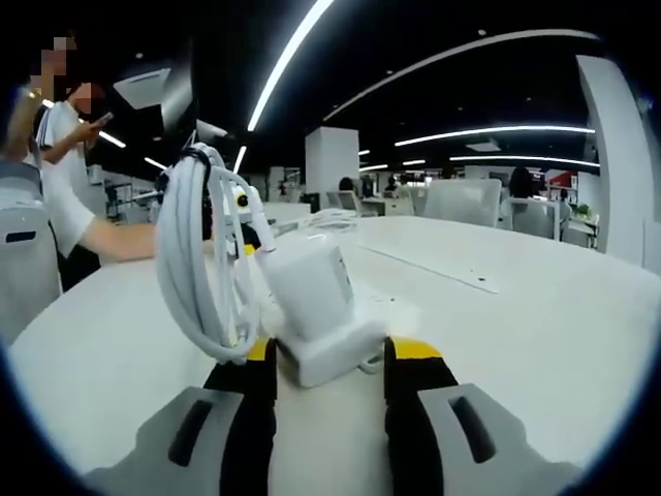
Input: how much behind the surface at column 311, row 282 is the surface at column 406, row 322
(in mm) Just the number.
Output: 65
Input: How long would a straight line from the surface at column 311, row 282 to the surface at column 334, row 156 be in mm? Just the number.
Output: 5099
Input: Check whether the distance from the camera to the surface at column 374, row 392 is below 60 millimetres. True or false?
Output: False
Input: Need the farther of the surface at column 334, row 156 and the surface at column 448, row 199 from the camera.
Output: surface at column 334, row 156
Input: How far is the surface at column 510, row 203 located from the surface at column 448, row 199 in mm? Just the number.
Output: 690
Input: For this image, determine the depth of the surface at column 510, row 203. (in mm) Just the number.
Output: 1139
Input: At what distance from the camera does the surface at column 486, row 168 appear in mm? Just the number.
Output: 4554
Input: Between the surface at column 406, row 322 and the surface at column 486, row 168, how far is it in mm? Just the number.
Output: 6457
